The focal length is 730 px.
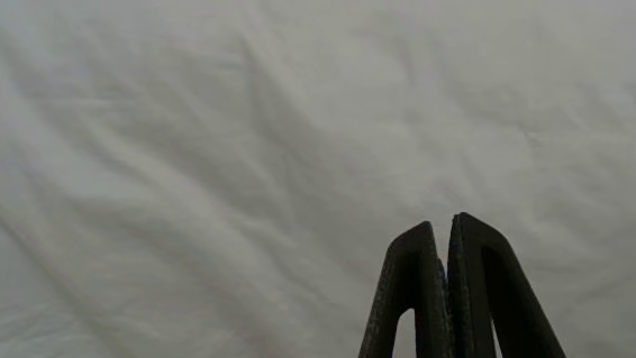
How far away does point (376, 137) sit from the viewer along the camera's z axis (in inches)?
19.74

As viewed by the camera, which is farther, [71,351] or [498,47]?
[71,351]

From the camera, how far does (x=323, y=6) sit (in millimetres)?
530

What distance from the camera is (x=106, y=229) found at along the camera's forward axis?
52.8 centimetres

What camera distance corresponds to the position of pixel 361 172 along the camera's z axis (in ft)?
1.643

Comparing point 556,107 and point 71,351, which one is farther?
point 71,351

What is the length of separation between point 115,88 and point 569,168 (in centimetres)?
31.1

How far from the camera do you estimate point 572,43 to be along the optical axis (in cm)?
50.4

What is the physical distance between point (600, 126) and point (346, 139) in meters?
0.171

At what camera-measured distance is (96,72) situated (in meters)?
0.523

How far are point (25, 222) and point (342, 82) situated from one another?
0.785 feet

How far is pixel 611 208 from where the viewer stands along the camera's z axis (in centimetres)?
49.3

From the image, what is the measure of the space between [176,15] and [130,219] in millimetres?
142

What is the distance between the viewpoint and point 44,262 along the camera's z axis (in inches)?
21.11

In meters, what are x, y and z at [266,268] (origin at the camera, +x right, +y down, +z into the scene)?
(-0.036, 0.065, 0.532)

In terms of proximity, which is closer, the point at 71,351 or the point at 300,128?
the point at 300,128

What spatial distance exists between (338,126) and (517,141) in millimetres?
121

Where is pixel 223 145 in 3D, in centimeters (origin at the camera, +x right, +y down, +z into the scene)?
(-6.3, -2.2, 51.8)

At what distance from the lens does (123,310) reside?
21.45 inches

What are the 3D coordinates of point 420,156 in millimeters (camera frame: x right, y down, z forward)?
(70, -15, 499)

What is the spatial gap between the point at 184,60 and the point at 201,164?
7.0 cm
